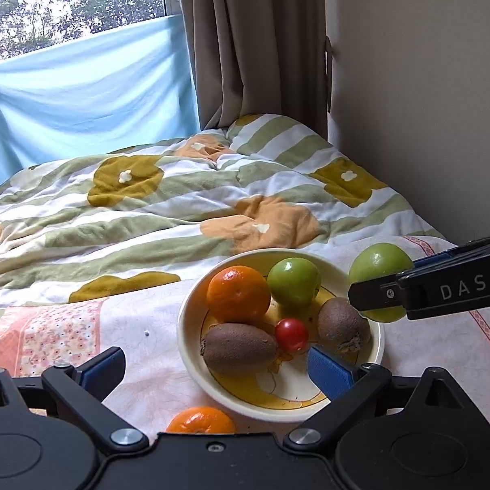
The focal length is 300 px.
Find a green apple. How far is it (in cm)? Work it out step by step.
Pixel: (294, 282)
Edge pixels: (281, 306), (305, 258)
Size in the image = sqrt((305 - 281)^2 + (306 - 258)^2) = 54 px
Physical size: about 5.4 cm
Depth = focal length * physical size / size in the image = 300 * 5.4 / 54 = 30.0 cm
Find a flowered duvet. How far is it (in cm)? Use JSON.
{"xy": [140, 211], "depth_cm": 80.0}
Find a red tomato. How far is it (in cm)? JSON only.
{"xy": [292, 334], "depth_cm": 27.2}
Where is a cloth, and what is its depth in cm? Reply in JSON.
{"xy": [59, 332], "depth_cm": 32.6}
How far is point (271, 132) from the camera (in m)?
1.005
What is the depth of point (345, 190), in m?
0.812
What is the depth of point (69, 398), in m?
0.075
